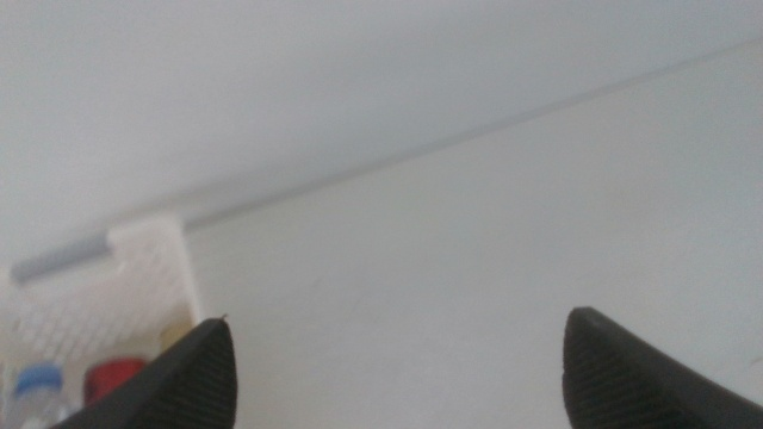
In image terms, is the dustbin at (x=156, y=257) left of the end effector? Yep.
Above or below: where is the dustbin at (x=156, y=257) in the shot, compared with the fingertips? Above.
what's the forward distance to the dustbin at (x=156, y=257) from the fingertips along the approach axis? About 30.7 cm.
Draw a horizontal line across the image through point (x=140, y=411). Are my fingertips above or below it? Above.
